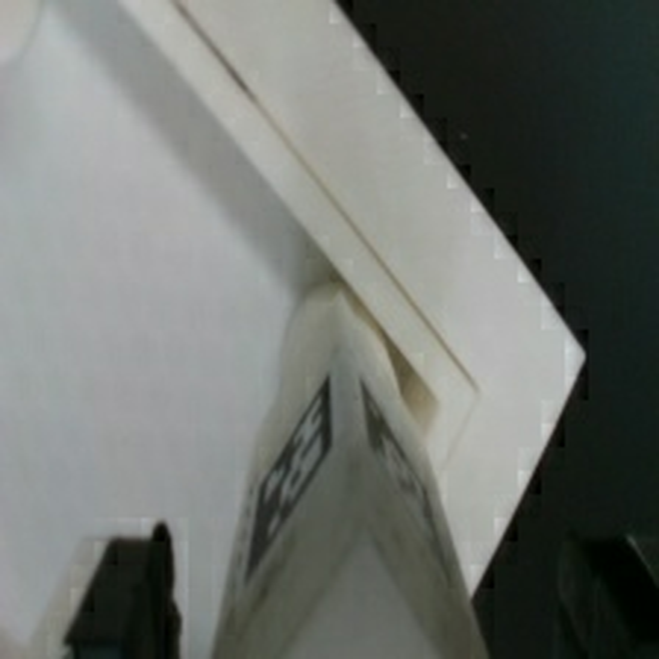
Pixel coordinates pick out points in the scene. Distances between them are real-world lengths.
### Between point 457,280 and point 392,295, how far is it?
0.7 inches

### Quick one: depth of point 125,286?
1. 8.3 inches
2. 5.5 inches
2.

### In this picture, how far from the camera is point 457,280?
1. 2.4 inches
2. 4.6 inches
2.

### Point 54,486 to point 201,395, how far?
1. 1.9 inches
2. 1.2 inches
1.

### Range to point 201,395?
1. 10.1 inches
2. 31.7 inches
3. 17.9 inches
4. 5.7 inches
4.

